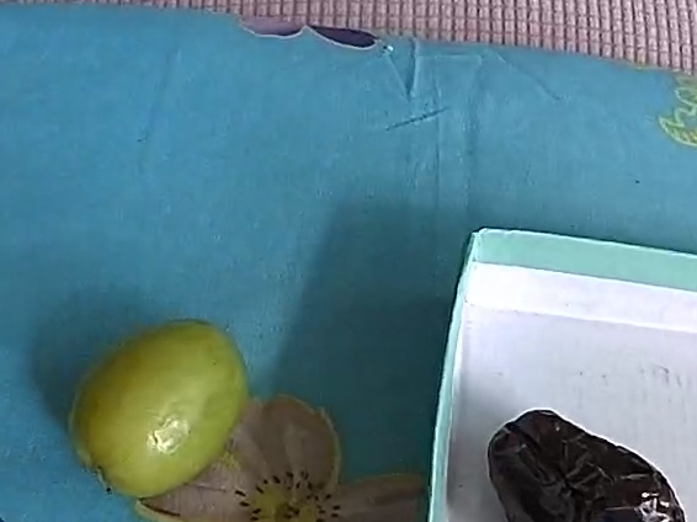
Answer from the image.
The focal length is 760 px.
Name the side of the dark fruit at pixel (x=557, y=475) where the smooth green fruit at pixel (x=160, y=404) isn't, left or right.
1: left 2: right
2

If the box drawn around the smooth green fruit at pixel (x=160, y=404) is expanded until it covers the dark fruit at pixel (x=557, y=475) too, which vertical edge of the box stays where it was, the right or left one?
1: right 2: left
2

